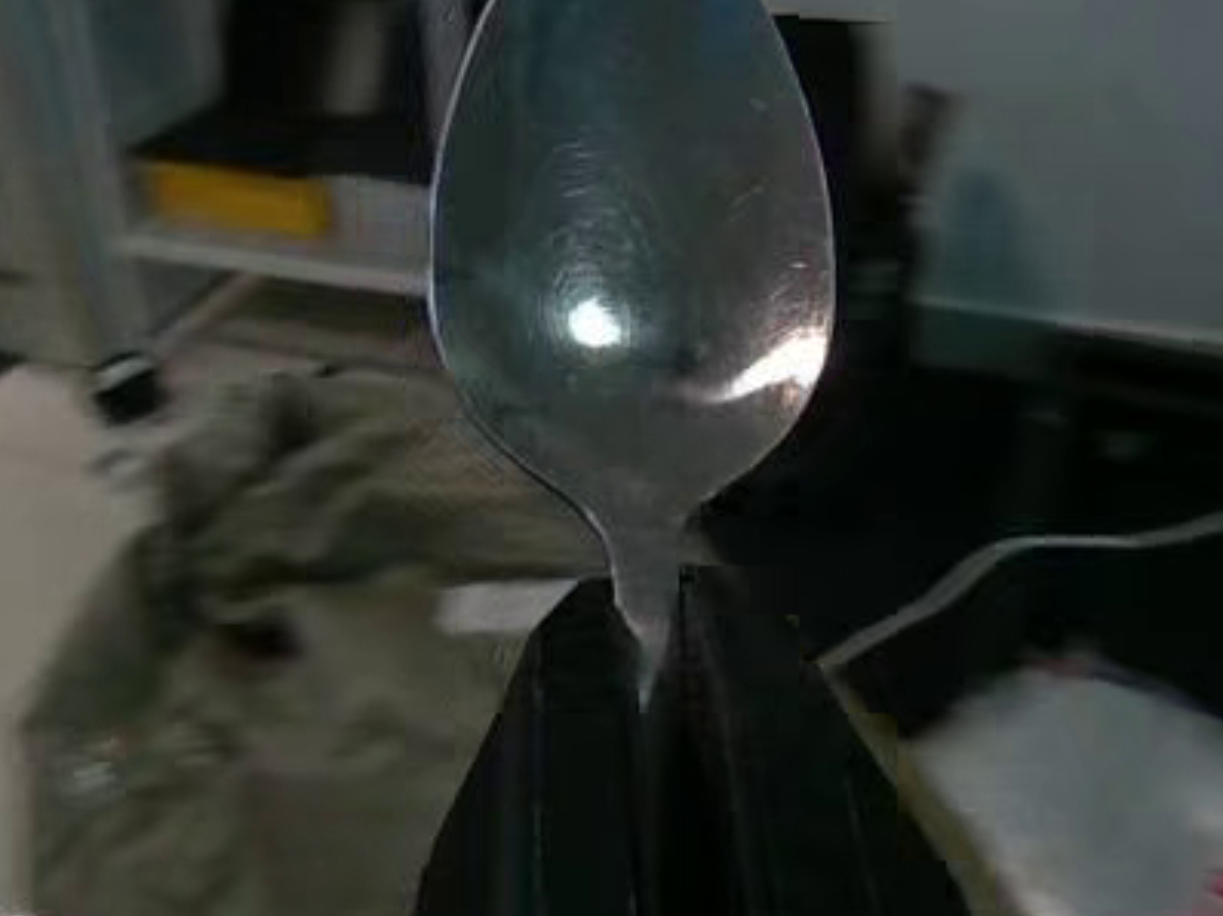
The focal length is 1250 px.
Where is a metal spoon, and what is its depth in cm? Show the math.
Pixel: (628, 238)
Edge pixels: (428, 268), (834, 268)
Size in the image = 834 − 428 = 406 px
Real size ≈ 4.1 cm
Distance from the camera = focal length × real size ÷ size in the image = 1250 × 4.1 ÷ 406 = 12.6 cm
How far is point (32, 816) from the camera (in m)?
0.62
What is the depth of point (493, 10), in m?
0.13
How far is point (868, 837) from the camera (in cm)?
7.3
